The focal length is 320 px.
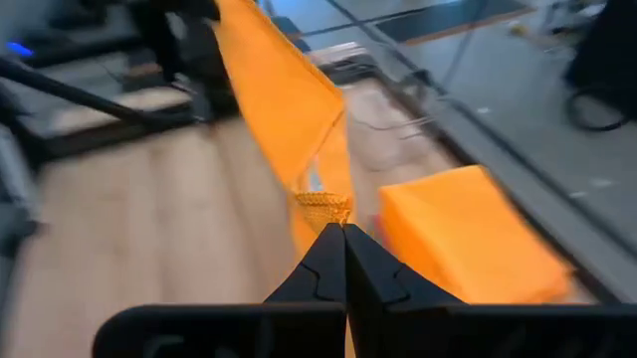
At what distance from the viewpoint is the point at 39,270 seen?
47.3cm

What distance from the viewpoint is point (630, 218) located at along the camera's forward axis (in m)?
1.589

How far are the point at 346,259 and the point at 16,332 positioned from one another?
54.9 centimetres

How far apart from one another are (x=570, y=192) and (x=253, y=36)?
202.2cm

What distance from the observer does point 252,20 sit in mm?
245

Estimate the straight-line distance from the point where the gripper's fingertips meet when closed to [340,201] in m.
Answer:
0.025

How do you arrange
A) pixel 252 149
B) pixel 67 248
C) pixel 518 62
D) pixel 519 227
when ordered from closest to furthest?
pixel 519 227 < pixel 67 248 < pixel 252 149 < pixel 518 62

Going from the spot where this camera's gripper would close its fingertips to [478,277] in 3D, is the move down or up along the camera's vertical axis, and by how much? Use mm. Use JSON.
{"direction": "down", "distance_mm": 91}

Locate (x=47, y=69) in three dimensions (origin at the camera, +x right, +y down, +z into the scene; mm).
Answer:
(-688, -283, 809)

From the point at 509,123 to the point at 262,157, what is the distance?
201.9 centimetres

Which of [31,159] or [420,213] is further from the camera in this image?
[31,159]

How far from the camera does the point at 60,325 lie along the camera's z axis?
1.376 ft

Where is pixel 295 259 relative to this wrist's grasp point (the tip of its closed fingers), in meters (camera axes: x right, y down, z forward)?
(-0.045, 0.096, 0.363)

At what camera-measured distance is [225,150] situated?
0.633 meters

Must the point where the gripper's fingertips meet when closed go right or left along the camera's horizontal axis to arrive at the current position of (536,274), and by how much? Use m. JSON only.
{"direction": "right", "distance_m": 0.239}

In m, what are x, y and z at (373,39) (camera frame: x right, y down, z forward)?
(0.471, -1.207, 2.738)

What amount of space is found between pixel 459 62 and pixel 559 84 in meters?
0.725

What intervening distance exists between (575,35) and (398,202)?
3.458 m

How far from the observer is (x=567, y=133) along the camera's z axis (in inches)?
78.45

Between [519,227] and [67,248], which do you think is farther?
[67,248]

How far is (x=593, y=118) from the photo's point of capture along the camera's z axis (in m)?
2.068

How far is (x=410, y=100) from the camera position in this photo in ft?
2.284

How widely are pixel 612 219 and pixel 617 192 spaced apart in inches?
7.88

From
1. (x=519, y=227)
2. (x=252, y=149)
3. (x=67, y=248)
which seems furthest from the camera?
(x=252, y=149)

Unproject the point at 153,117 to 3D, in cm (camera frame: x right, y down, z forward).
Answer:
(-33.3, -12.7, 64.9)

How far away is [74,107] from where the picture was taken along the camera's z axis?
72.0 cm

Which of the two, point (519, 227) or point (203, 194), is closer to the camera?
point (519, 227)
